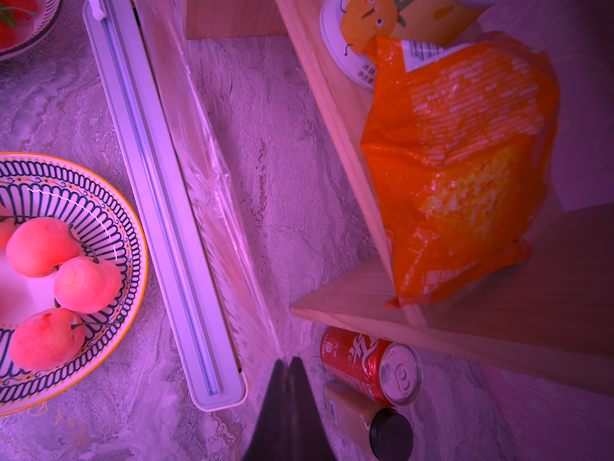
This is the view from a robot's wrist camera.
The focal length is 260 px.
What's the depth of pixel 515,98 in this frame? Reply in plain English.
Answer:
Maybe 11.5cm.
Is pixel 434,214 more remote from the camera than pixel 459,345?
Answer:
No
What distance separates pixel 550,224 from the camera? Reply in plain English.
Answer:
Looks like 23.6cm.
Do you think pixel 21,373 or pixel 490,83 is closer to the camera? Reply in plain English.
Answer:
I'd say pixel 490,83.
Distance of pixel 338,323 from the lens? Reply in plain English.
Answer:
Close to 24.1cm.
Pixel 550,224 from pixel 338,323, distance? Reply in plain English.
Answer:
It comes to 19.5cm.
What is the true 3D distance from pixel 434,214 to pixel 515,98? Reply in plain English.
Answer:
Best guess: 5.4cm.
